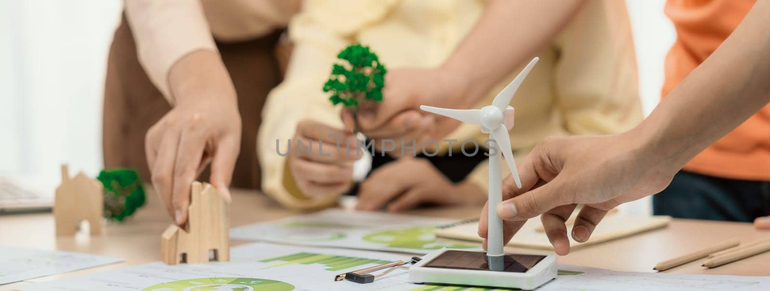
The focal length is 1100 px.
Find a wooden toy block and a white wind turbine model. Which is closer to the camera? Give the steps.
Wooden toy block: at (199, 230), depth ~ 114.8 cm
White wind turbine model: at (503, 141), depth ~ 101.1 cm
Depths: 101.1 < 114.8
Closer to the camera: white wind turbine model
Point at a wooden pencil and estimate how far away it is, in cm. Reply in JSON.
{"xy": [695, 255], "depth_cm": 107.8}
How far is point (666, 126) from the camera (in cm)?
93.5
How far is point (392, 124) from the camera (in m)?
1.350
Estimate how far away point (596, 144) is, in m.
0.971
